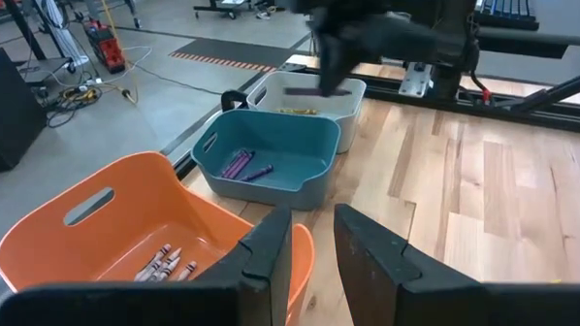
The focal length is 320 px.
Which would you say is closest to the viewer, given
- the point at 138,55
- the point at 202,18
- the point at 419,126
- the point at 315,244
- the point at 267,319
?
the point at 267,319

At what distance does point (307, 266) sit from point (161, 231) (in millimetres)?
253

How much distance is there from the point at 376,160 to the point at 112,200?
400 millimetres

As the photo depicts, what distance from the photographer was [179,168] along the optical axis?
20.52 inches

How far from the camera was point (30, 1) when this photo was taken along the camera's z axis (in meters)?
2.826

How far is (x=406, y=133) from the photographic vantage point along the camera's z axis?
0.590 m

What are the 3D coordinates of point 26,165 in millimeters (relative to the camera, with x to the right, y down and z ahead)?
(-1679, 16, 1953)

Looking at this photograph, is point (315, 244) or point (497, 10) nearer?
point (315, 244)

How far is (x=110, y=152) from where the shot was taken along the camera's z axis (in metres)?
2.020

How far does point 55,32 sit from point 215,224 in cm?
339.6

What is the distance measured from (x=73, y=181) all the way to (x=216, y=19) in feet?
9.571

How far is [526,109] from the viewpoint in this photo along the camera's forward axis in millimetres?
577

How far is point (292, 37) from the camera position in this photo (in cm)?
336.7

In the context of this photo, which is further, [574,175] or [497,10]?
[497,10]

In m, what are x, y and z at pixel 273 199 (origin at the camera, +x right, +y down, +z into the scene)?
(-0.024, 0.052, 0.447)

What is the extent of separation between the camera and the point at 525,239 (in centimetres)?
40.2

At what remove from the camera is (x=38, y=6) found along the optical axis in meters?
2.614

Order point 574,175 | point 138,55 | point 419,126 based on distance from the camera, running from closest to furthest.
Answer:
point 574,175
point 419,126
point 138,55

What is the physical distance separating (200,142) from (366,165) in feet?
0.885

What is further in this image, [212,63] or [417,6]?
[212,63]

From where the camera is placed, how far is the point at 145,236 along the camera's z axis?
422mm

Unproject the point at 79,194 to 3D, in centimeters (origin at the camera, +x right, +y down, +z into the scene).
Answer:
(-23.7, 3.5, 34.6)

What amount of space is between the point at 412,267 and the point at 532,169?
56.4cm
